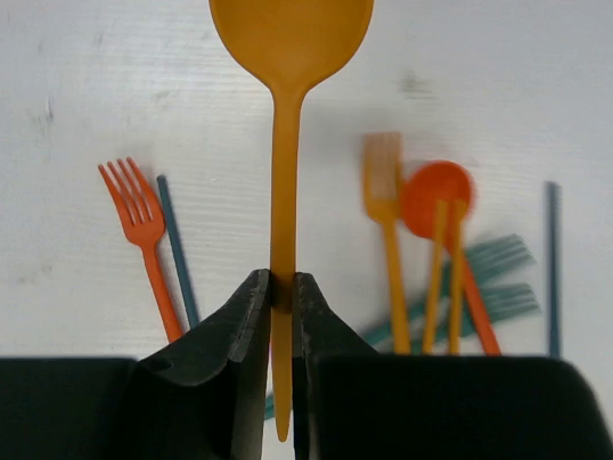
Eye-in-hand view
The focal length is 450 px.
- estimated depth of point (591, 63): 24 centimeters.
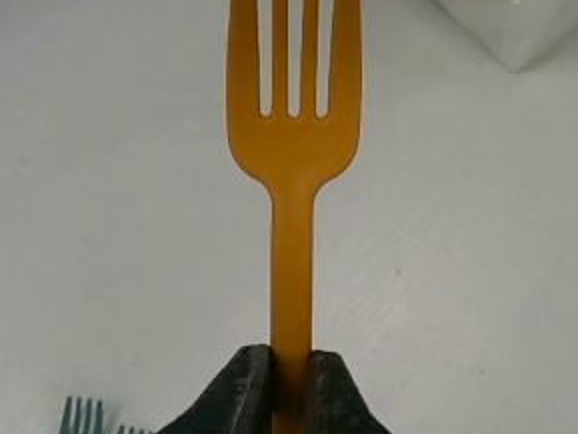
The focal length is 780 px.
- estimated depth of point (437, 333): 41 centimeters.
